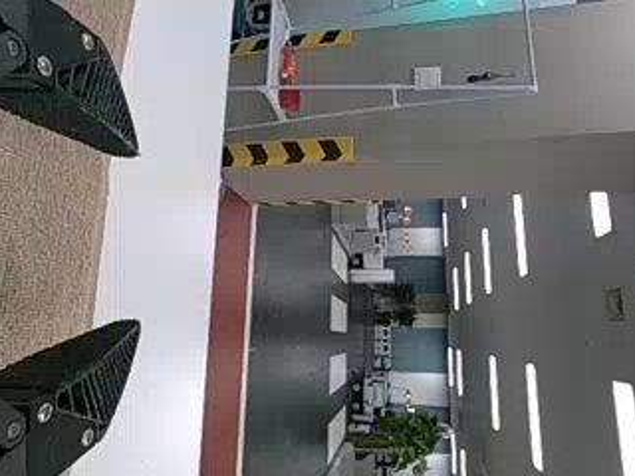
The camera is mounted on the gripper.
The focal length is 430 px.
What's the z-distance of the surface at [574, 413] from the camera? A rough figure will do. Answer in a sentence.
The range from the camera to the surface at [574, 413] is 14ft.
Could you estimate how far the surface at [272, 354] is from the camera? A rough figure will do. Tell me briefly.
The surface at [272, 354] is at a depth of 12ft.
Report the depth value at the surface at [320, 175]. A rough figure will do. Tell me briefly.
The depth at the surface at [320, 175] is 8ft.
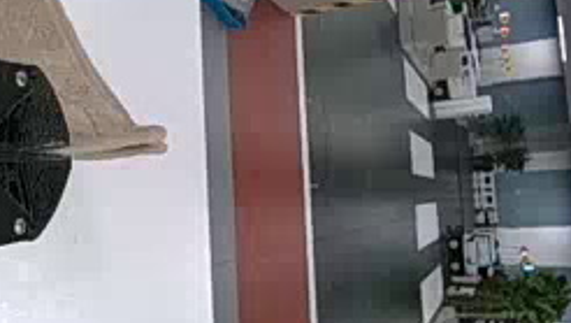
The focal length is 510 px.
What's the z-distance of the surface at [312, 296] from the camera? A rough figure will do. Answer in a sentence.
The range from the camera to the surface at [312, 296] is 10ft.
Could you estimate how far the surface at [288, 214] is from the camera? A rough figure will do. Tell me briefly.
The surface at [288, 214] is at a depth of 9ft.
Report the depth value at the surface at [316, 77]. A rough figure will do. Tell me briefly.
The depth at the surface at [316, 77] is 11ft.
